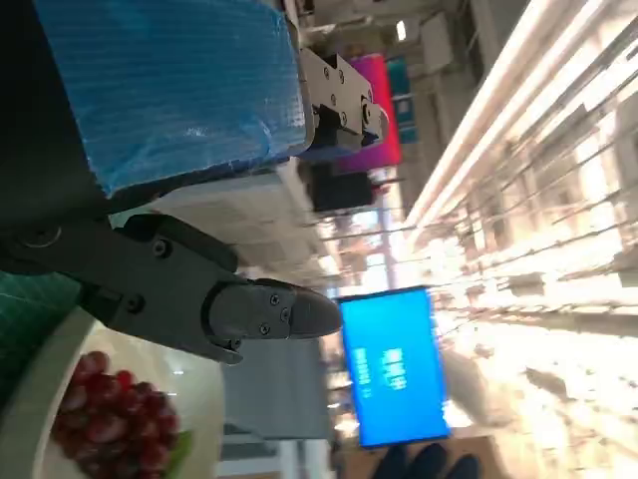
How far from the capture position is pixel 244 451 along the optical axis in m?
1.29

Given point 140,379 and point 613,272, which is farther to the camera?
point 613,272

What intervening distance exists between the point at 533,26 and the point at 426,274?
11.131 feet

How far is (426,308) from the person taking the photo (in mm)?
1421

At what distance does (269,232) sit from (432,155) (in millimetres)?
3232

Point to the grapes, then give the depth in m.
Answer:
(113, 424), 0.261 m

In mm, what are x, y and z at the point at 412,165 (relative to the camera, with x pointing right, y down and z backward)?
(1275, -1035, -5273)

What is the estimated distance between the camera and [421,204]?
213.31 inches

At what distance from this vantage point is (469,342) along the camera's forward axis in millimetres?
5534

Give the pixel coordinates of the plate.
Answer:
(30, 394)

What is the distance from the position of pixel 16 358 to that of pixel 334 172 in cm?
191.0

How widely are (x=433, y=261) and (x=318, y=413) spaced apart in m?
4.80

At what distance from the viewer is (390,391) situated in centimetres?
139.9

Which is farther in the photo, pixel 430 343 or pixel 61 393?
pixel 430 343

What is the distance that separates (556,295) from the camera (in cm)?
385.4

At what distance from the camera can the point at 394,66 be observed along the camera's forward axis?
4822 mm

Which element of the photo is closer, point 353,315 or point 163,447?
point 163,447

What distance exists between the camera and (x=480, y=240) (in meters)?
5.20

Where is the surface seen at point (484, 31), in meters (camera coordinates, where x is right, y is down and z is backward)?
(1.615, -2.031, -3.737)
